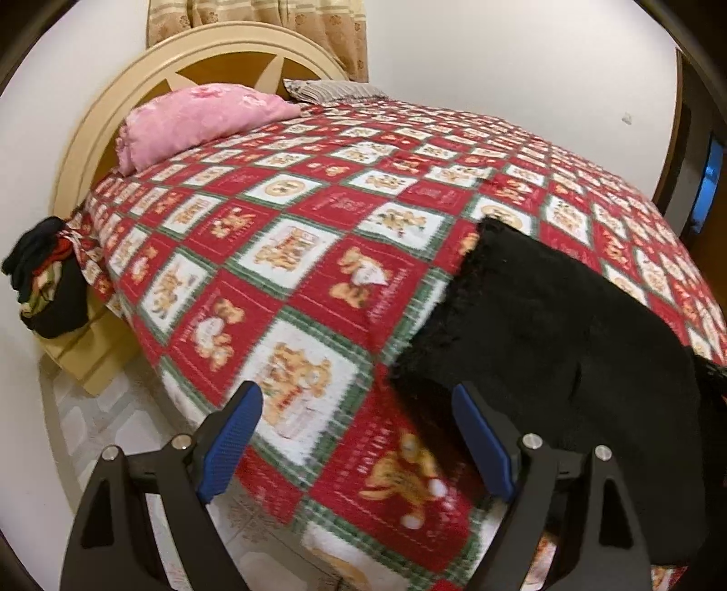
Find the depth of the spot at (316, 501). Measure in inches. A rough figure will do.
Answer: roughly 5 in
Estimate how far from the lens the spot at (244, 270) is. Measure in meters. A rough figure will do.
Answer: roughly 0.23 m
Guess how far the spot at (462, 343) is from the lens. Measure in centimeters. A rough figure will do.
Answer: roughly 14 cm
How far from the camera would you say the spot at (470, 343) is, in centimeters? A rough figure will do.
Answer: roughly 14 cm
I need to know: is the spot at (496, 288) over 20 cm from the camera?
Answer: no
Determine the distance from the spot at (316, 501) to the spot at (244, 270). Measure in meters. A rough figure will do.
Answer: roughly 0.19 m
